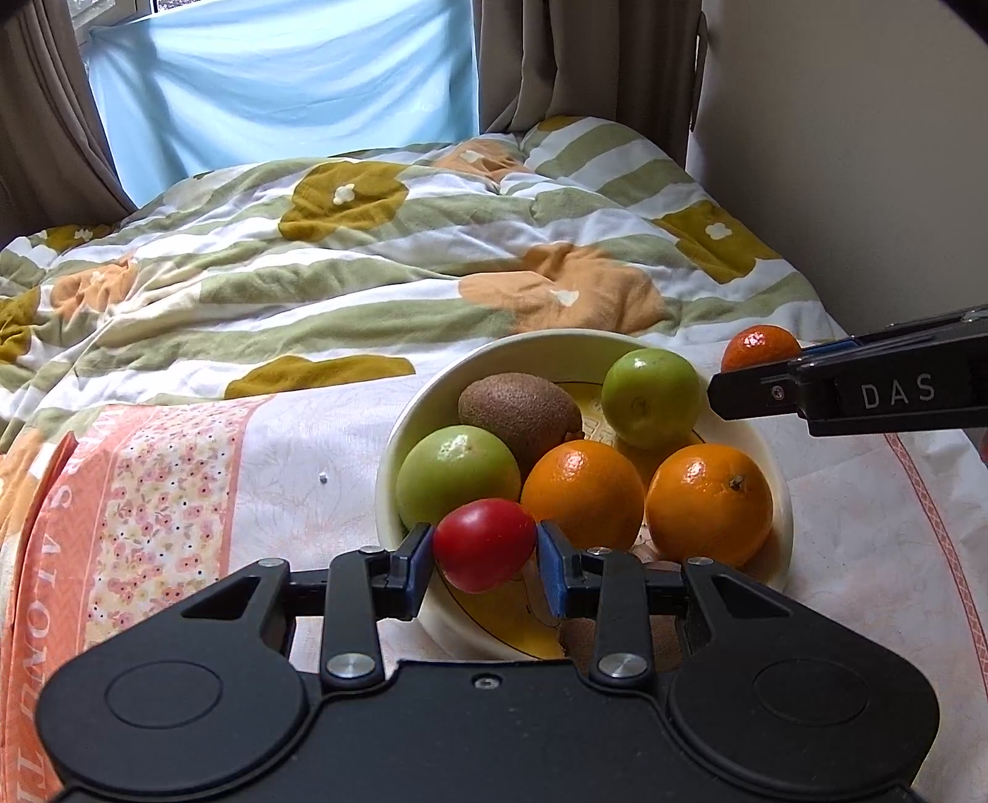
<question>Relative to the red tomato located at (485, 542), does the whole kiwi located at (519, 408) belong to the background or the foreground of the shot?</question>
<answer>The background</answer>
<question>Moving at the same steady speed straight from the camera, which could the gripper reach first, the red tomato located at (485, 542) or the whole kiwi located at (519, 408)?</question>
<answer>The red tomato</answer>
